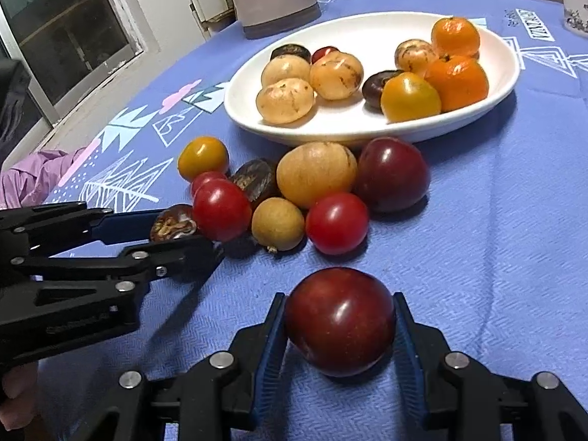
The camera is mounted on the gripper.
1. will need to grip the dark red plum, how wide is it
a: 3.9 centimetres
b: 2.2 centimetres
a
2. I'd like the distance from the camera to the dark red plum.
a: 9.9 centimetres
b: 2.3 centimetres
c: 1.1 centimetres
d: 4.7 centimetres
a
